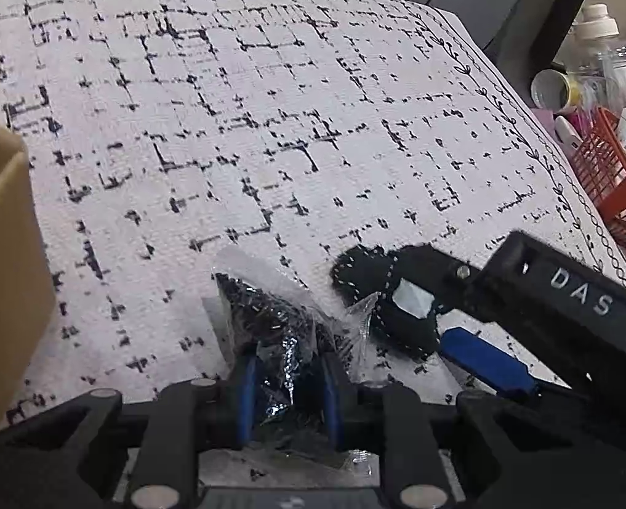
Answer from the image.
(1) Tell me the distance from the viewpoint to the spot at (245,212).
Solution: 21.0 centimeters
(2) Please report the distance between the lens and the spot at (483,215).
Solution: 28.1 centimeters
(3) At what distance from the camera does the spot at (57,285) appear?
Solution: 15.6 centimeters
(4) Ranking the spot at (173,276) and the spot at (431,163) by distance from the camera, which comes out farther?
Solution: The spot at (431,163)
